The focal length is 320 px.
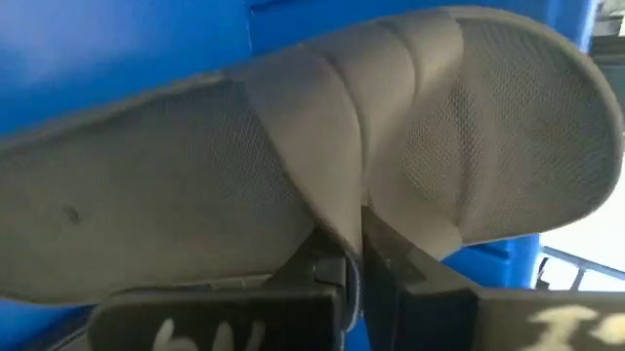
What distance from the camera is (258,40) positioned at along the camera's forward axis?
22.7 centimetres

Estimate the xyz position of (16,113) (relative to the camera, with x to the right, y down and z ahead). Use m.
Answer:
(-0.147, -0.030, 0.156)

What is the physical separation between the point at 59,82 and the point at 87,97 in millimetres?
14

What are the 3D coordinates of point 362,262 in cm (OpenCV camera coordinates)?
(1.4, 2.3, 8.3)

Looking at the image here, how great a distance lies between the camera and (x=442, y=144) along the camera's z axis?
12.3 cm

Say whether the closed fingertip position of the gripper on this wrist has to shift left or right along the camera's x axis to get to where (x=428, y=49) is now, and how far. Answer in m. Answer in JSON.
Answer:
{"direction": "right", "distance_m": 0.028}

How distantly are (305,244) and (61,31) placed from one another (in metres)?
0.179

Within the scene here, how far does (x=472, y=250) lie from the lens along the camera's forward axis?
0.546 feet

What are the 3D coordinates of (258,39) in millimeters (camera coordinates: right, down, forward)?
(-38, -97, 227)

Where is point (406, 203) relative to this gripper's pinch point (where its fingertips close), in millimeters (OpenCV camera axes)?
(29, -7, 20)

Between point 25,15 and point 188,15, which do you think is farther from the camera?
point 188,15

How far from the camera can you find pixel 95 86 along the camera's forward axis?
0.177m

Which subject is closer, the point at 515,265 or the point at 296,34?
the point at 515,265

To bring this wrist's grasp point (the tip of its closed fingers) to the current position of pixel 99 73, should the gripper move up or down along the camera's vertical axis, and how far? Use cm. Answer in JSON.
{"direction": "up", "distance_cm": 7.6}

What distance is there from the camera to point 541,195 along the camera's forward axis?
12.5 cm

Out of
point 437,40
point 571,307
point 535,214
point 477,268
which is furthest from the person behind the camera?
point 477,268

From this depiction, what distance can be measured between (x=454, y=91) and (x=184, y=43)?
6.73 inches

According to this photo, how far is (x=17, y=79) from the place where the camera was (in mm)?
155

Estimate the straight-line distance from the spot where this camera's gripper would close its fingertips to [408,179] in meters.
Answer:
0.039

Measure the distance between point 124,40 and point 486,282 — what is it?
0.244 m

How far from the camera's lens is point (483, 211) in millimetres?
131

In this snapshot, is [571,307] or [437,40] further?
[437,40]

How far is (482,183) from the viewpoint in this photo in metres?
0.126

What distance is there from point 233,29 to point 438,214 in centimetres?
18.6

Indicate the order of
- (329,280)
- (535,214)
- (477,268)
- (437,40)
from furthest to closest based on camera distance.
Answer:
1. (477,268)
2. (535,214)
3. (437,40)
4. (329,280)

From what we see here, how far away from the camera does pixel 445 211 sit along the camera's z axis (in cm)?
13.2

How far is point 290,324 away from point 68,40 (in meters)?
0.201
